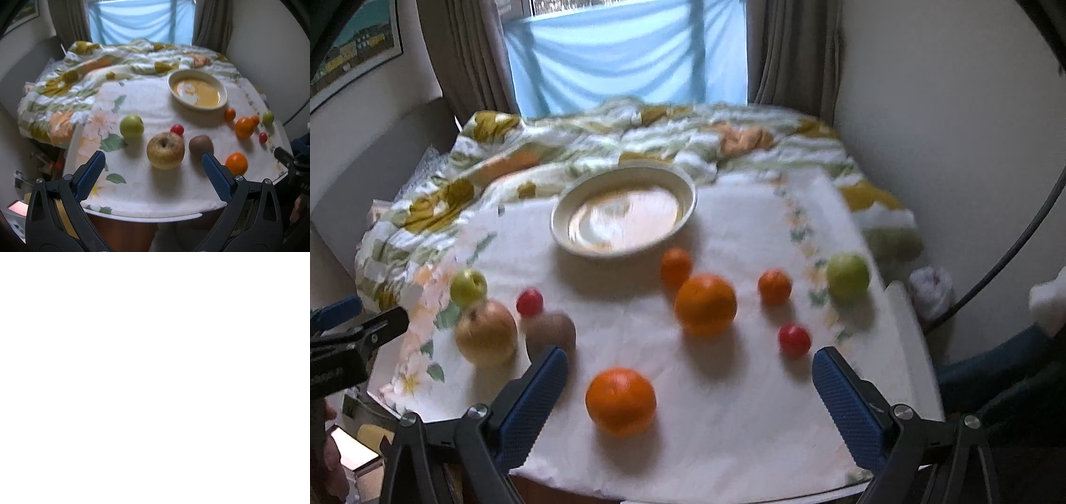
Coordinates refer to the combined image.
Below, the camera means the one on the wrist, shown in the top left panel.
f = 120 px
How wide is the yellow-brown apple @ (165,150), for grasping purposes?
It's about 6.7 centimetres across.
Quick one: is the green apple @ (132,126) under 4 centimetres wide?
Nope
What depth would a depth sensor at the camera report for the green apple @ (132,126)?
It's about 24.3 centimetres away.
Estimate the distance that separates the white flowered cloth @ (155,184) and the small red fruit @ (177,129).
It comes to 12.8 centimetres.
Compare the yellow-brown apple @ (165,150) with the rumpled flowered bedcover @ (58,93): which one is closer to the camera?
The yellow-brown apple is closest.
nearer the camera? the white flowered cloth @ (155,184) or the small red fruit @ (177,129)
The white flowered cloth, it seems.
